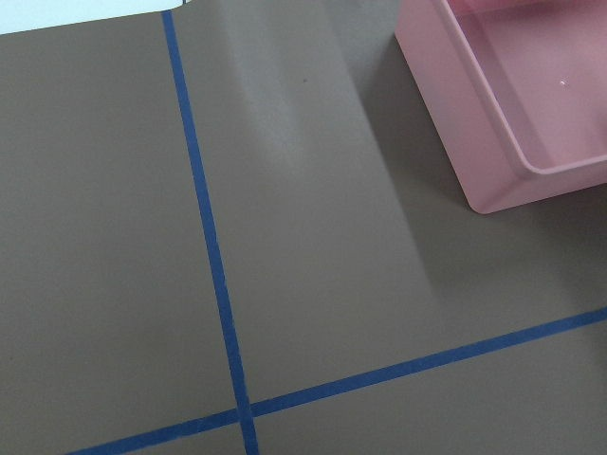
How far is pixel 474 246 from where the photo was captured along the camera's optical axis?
1.281 feet

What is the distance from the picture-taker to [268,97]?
0.431 metres

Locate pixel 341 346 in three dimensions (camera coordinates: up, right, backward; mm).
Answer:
(-94, 30, -355)

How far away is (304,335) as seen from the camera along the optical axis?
357 millimetres

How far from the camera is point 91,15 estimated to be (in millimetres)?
453

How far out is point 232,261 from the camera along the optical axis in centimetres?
37.4

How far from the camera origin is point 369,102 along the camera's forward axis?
43.6cm

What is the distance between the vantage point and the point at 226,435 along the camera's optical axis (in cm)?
32.9

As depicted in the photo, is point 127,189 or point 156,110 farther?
point 156,110

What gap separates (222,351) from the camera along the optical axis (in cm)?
34.9

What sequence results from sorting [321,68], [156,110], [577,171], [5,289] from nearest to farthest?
[577,171] → [5,289] → [156,110] → [321,68]

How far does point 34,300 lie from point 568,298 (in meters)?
0.445

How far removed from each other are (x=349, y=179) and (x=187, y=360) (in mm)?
209

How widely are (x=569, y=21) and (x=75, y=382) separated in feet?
1.973

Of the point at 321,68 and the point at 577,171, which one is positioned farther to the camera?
the point at 321,68

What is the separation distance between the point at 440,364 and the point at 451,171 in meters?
0.177

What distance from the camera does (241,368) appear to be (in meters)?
0.345

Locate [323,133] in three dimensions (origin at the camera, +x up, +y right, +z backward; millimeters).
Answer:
(93, 19, -421)

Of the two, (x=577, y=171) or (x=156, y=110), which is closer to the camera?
(x=577, y=171)

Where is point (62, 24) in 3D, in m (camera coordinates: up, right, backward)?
(0.210, -0.246, -0.447)

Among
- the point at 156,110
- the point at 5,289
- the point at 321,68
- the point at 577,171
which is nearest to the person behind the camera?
the point at 577,171

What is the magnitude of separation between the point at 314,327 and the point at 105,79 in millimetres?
310

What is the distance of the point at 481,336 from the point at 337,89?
26.5cm
